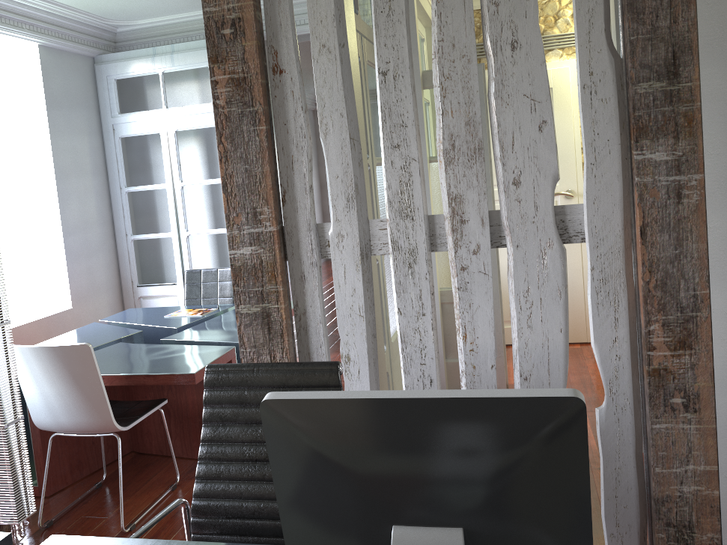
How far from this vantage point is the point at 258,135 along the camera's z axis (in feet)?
6.96

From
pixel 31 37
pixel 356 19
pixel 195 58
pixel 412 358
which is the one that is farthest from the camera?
pixel 195 58

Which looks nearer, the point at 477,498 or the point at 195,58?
the point at 477,498

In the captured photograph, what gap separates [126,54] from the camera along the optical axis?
566 centimetres

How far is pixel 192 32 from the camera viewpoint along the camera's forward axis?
18.7 feet

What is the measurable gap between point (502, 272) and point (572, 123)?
1323mm

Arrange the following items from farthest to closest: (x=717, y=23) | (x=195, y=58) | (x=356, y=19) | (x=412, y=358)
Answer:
(x=195, y=58), (x=356, y=19), (x=412, y=358), (x=717, y=23)

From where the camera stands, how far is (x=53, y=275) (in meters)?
5.35

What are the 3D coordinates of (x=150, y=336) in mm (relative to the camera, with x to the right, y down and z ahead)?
(-1446, 432, 4517)

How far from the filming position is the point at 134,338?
14.1 feet

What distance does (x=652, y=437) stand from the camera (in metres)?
2.01

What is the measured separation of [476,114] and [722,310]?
35.4 inches

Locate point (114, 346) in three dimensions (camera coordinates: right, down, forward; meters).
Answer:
(-1.48, 0.44, 3.96)

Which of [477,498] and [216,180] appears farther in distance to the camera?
[216,180]

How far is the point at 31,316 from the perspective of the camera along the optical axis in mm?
5144

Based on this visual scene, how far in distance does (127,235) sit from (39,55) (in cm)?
166

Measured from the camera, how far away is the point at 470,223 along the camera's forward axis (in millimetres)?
2062

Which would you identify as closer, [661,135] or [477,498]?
[477,498]

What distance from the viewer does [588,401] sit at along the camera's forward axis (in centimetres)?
422

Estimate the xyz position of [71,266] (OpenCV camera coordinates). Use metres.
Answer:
(-2.37, -0.05, 5.37)

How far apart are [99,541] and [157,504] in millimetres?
1885

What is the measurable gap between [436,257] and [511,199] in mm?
2380

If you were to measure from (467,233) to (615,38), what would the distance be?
175cm
